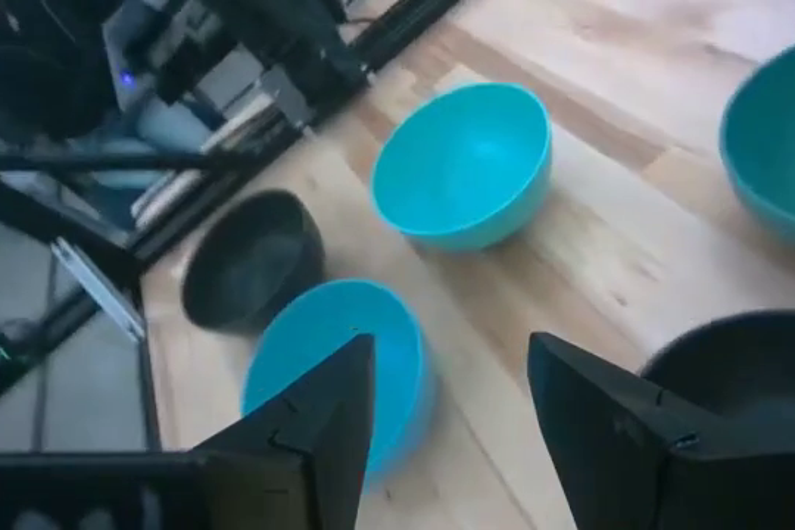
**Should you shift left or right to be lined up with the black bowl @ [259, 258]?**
Left, judging by the image.

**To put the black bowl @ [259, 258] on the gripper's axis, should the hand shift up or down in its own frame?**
Go down.

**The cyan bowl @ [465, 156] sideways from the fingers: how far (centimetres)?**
Best guess: 4.3 cm right.

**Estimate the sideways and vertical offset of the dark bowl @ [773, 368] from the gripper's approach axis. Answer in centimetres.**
It's 17.3 cm right and 7.4 cm down in the gripper's frame.

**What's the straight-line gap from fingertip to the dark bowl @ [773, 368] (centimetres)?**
My estimate: 21.7 cm.

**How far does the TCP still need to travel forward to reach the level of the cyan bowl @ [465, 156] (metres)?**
The cyan bowl @ [465, 156]: 0.352 m.

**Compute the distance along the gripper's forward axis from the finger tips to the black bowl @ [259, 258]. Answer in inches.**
14.5 in more.

